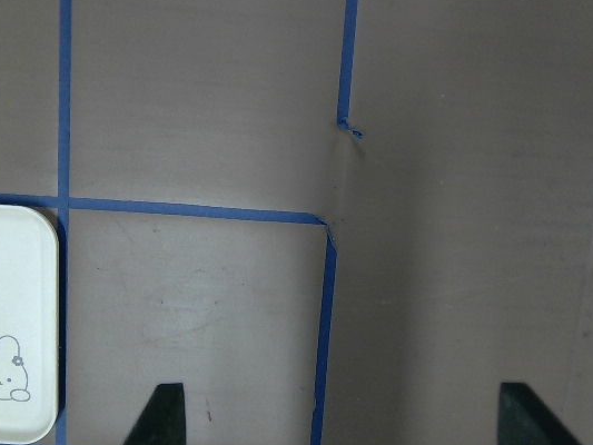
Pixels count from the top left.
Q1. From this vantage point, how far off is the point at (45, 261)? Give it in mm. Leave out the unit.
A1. 467

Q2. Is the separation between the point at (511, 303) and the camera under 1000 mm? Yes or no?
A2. Yes

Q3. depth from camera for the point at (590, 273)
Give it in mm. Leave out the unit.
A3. 475

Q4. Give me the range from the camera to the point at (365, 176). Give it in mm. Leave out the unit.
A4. 458

